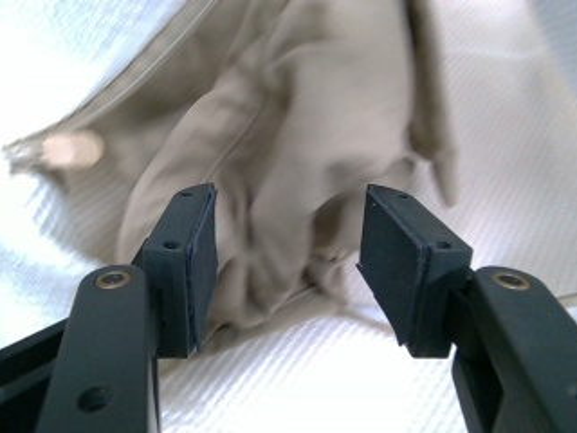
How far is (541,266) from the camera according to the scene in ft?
0.703

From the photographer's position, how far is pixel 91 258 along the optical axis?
17.0cm

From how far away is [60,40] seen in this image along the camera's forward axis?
0.700ft

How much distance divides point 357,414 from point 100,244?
0.442ft

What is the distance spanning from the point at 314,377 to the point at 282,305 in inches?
1.34

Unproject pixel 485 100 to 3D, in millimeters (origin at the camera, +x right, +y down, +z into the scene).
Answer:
(124, -73, 253)

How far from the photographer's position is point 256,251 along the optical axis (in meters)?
0.161

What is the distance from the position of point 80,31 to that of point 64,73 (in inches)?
1.24

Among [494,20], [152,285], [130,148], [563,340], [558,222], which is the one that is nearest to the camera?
[563,340]

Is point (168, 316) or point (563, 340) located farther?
point (168, 316)

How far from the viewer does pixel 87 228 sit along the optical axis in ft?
0.572

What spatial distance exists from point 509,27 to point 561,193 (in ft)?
0.403

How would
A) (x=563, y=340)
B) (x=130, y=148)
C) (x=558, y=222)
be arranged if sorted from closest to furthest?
1. (x=563, y=340)
2. (x=130, y=148)
3. (x=558, y=222)

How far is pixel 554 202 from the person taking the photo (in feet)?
0.759

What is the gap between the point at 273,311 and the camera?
0.550 ft

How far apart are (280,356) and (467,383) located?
11.6cm

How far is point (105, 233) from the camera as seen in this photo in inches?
6.83

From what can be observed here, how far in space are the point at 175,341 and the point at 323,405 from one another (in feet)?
0.348

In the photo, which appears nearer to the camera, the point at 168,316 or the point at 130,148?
the point at 168,316

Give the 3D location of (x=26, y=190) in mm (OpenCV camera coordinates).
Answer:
(-124, -12, 177)

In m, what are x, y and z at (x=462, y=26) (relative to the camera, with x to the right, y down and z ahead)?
(0.117, -0.129, 0.270)

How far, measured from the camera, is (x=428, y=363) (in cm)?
18.0
